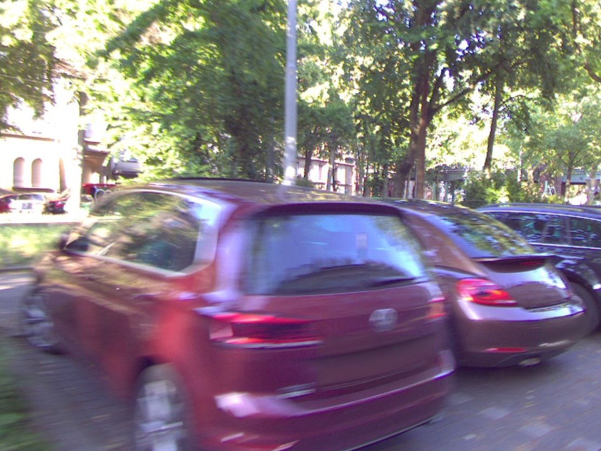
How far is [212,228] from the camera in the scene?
2.73m

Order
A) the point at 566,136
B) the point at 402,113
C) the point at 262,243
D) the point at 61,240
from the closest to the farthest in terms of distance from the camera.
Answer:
1. the point at 262,243
2. the point at 61,240
3. the point at 402,113
4. the point at 566,136

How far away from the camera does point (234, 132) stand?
48.1 ft

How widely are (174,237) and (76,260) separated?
1.41 metres

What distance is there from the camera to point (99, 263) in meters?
3.59

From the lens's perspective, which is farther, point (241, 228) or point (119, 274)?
point (119, 274)

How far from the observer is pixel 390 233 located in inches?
115

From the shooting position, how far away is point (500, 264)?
440 cm

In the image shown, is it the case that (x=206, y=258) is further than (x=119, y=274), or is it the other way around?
(x=119, y=274)

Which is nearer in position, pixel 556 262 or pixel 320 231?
pixel 320 231

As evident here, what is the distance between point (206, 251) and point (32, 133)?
4175cm

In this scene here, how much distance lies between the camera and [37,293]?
493cm

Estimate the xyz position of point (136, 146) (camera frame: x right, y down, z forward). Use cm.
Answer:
(-534, -249, 1743)

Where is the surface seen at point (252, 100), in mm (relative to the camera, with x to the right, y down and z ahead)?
(-1300, -3232, 14344)

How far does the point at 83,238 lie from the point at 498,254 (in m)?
3.34

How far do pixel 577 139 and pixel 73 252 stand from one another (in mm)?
30605

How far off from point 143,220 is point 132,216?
0.24m

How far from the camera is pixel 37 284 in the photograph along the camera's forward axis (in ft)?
15.7

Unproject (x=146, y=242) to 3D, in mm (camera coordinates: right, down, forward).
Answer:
(-929, 99, 3221)

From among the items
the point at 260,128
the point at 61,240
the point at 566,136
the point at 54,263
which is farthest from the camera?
the point at 566,136

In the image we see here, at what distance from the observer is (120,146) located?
61.3 ft

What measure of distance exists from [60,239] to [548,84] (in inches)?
622

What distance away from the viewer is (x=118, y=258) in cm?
355
